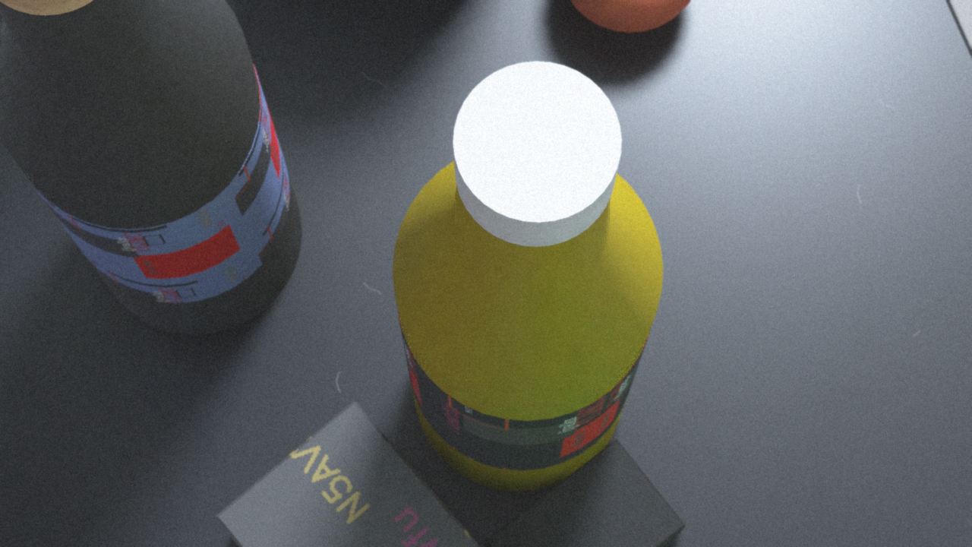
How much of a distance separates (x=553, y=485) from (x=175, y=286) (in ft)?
0.405

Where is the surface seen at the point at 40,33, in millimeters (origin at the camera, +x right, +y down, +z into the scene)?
(-87, -47, 407)

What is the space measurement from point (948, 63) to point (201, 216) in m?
0.245

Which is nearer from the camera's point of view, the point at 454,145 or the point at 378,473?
the point at 454,145

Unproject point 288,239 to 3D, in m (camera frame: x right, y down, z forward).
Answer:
(-0.055, -0.009, 0.580)

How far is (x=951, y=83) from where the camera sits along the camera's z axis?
0.619m

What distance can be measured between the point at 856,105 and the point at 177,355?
0.212 m

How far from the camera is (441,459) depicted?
59.1cm

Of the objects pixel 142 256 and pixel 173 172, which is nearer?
pixel 173 172

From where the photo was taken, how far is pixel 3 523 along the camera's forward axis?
1.926ft

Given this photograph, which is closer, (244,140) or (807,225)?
(244,140)

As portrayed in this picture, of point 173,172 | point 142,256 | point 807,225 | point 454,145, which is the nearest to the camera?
point 454,145

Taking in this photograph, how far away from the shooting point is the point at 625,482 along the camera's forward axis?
572 millimetres

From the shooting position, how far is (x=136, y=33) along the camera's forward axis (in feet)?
1.389

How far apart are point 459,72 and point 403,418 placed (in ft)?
0.345

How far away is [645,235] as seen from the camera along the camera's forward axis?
17.78 inches

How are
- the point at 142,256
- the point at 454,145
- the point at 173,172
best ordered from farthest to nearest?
the point at 142,256, the point at 173,172, the point at 454,145

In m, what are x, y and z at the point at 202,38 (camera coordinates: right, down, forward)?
(-0.061, -0.051, 0.453)

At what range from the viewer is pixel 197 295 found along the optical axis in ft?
1.827

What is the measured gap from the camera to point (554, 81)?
375 mm

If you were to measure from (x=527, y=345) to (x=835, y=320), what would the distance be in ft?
0.621

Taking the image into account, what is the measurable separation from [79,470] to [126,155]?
164mm

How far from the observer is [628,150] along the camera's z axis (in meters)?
0.614
